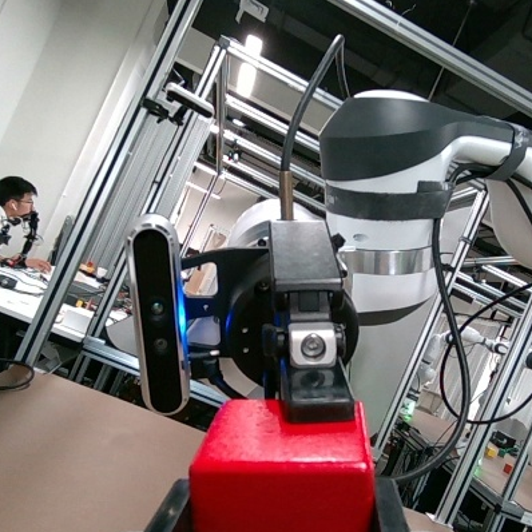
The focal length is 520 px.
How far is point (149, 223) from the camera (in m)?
0.25
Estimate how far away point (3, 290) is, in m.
1.85
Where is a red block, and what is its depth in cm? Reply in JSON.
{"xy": [280, 488], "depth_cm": 13.5}
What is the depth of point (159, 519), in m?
0.13
